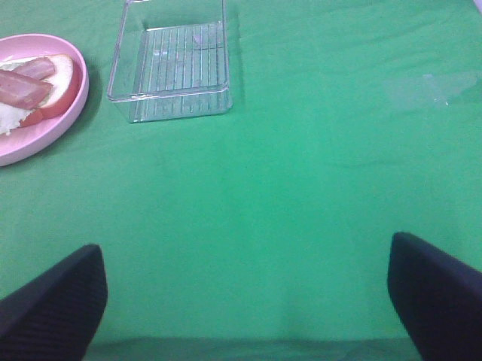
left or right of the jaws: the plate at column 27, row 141 Left.
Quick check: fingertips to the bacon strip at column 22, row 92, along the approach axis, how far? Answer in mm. 342 mm.
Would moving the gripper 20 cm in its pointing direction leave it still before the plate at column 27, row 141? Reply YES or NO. YES.
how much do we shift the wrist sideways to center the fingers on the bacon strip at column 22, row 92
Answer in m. Left: 0.243 m.
